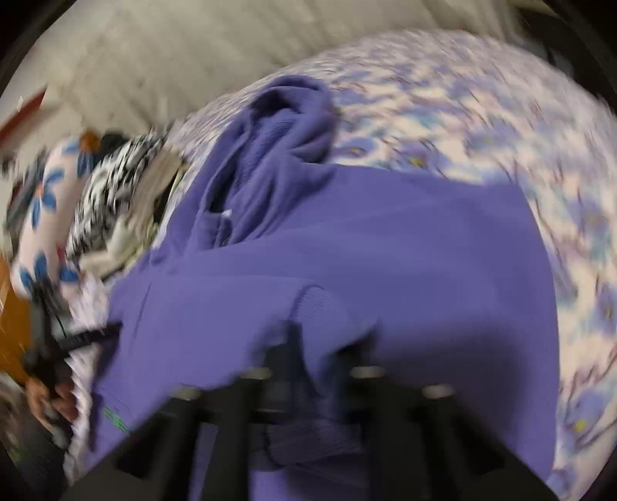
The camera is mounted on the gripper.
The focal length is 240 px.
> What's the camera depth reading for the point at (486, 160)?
Roughly 0.156 m
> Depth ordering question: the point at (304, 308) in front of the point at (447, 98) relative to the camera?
Yes
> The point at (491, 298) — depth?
Roughly 0.098 m
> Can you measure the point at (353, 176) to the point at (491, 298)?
Roughly 0.147 m
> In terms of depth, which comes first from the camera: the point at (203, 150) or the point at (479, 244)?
The point at (479, 244)
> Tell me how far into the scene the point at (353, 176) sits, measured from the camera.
Roughly 0.193 m
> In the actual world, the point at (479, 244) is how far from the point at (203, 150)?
Roughly 0.530 m
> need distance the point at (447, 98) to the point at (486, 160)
Roughly 0.142 m
